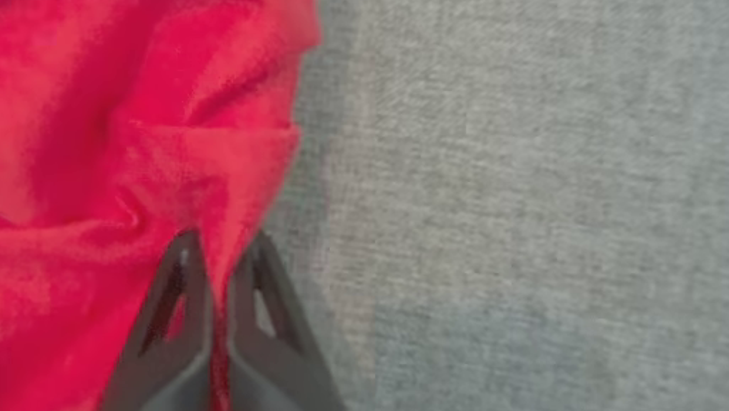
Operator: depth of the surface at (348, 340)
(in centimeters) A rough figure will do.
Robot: 13
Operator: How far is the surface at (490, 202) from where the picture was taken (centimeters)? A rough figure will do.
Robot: 13
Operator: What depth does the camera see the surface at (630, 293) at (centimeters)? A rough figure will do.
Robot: 13
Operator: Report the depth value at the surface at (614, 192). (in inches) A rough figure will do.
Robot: 5
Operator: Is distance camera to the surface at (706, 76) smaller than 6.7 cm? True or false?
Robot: False.
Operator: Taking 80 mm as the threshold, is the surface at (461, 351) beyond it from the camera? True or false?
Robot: True.
